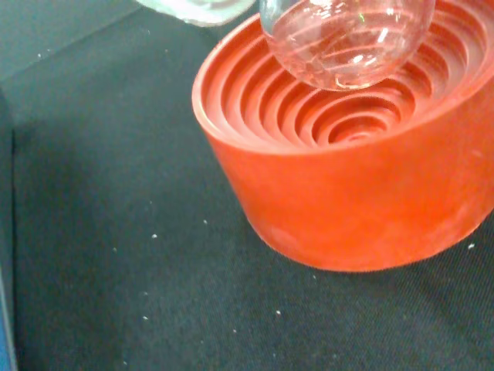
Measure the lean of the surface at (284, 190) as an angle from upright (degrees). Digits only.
0
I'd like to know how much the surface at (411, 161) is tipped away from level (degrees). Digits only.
90
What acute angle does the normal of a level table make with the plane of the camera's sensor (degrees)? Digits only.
41
